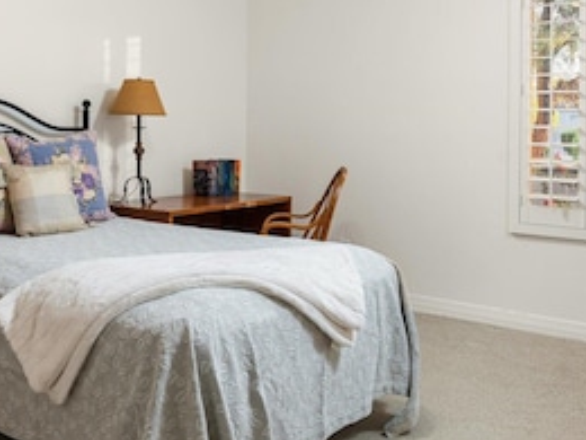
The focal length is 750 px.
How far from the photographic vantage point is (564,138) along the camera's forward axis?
4333mm

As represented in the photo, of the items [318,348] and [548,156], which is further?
[548,156]

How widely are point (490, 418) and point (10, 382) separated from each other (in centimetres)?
190

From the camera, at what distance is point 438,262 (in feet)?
15.9

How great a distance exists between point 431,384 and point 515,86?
6.08 ft

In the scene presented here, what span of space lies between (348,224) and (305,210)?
1.14 ft

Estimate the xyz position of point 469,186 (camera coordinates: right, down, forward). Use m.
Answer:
(1.04, -0.22, 4.67)

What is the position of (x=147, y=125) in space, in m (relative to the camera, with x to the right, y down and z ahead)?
(-0.92, -0.60, 4.66)

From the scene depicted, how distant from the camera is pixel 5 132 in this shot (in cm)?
376

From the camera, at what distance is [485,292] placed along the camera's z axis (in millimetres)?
4695

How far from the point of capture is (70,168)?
11.6 feet

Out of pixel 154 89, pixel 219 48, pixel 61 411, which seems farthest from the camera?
pixel 219 48

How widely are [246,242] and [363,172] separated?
2.02 meters

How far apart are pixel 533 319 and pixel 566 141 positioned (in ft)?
3.36

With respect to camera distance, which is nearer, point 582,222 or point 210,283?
point 210,283

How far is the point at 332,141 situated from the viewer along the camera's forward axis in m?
5.17

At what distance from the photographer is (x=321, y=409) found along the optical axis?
247 cm

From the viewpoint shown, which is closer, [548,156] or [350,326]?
[350,326]

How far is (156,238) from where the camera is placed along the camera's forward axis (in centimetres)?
324

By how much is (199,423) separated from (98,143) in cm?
278

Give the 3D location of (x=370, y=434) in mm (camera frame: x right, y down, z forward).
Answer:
(278, 790, 3022)

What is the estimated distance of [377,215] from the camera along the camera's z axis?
502 centimetres

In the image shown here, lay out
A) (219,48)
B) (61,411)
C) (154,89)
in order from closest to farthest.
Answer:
(61,411), (154,89), (219,48)
